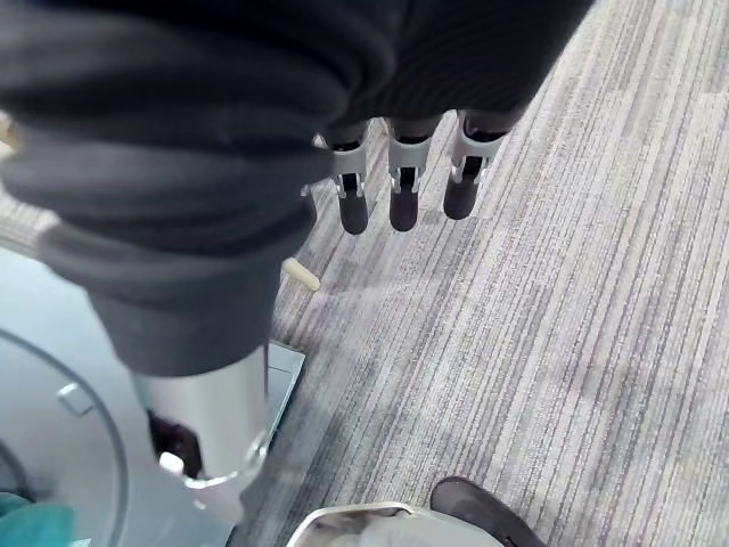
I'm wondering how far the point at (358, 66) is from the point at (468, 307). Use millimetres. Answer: 489
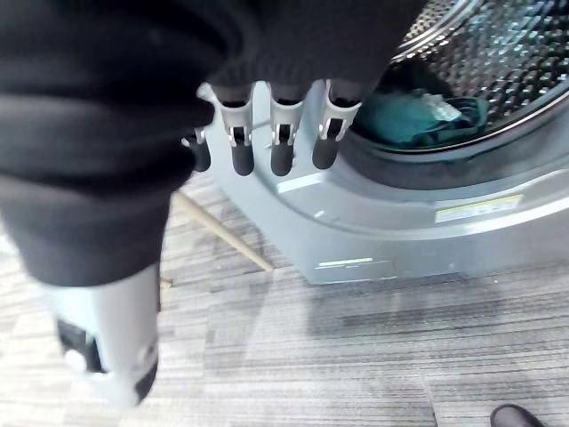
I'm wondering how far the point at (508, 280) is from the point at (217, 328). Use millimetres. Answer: 580
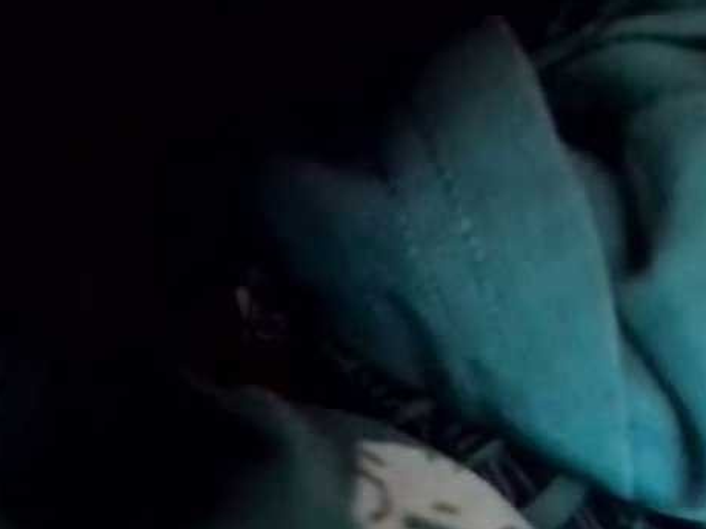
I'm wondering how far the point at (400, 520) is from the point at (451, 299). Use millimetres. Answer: 27
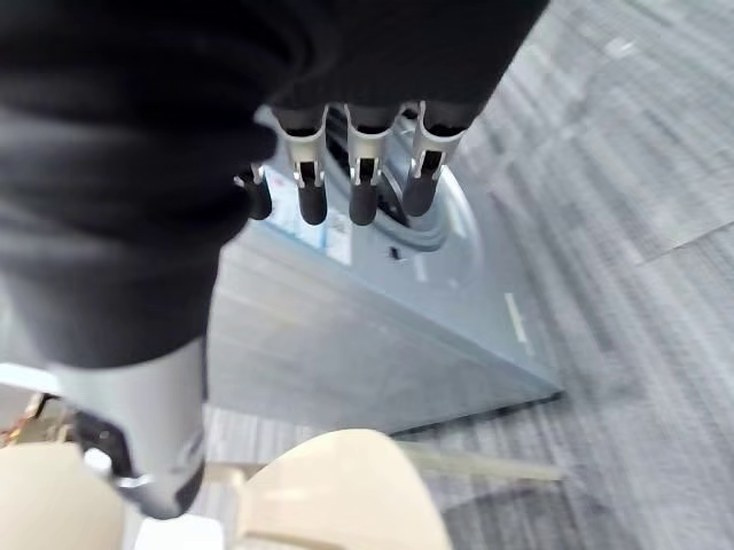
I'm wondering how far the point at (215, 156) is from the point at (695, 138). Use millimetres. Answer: 904
